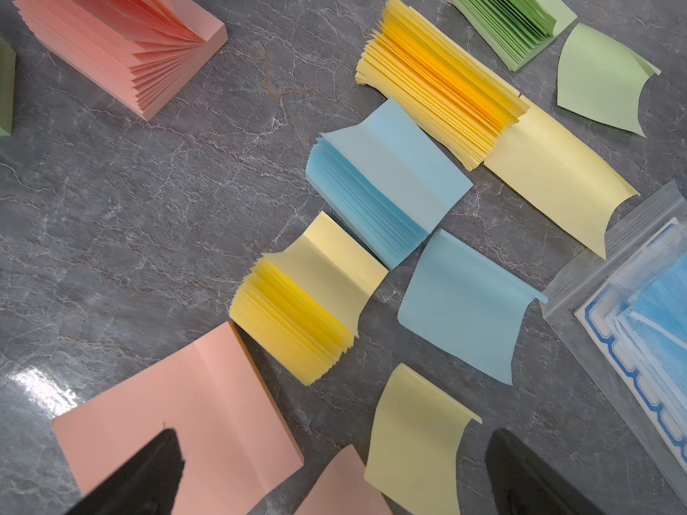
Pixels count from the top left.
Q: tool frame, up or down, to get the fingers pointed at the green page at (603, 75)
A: Up
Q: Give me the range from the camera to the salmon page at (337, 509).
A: 16.3 cm
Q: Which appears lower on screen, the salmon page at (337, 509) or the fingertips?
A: The salmon page at (337, 509)
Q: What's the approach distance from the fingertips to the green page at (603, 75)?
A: 25.7 cm
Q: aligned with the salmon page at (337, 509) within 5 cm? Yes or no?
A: No
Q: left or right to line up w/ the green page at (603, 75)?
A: Right
